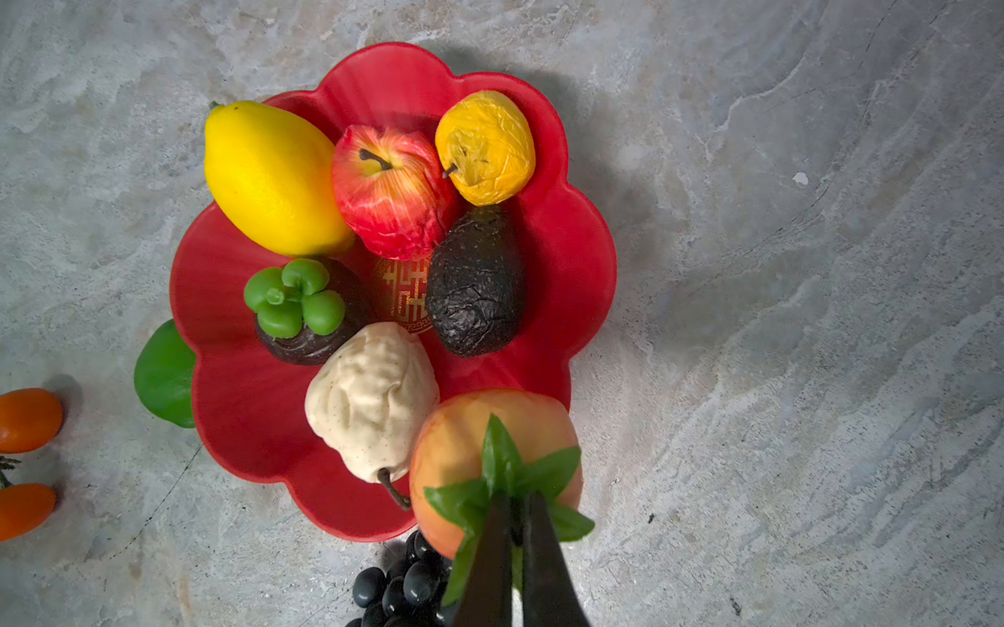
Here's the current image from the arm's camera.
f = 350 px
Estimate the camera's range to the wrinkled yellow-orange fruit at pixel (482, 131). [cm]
17.1 centimeters
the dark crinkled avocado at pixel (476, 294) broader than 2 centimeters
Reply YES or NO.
YES
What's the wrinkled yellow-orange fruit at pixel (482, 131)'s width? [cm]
4.4 centimeters
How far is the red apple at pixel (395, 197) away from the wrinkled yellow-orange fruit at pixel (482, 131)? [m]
0.052 meters
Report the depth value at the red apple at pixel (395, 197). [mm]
176 millimeters
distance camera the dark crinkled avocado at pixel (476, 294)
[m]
0.178 meters
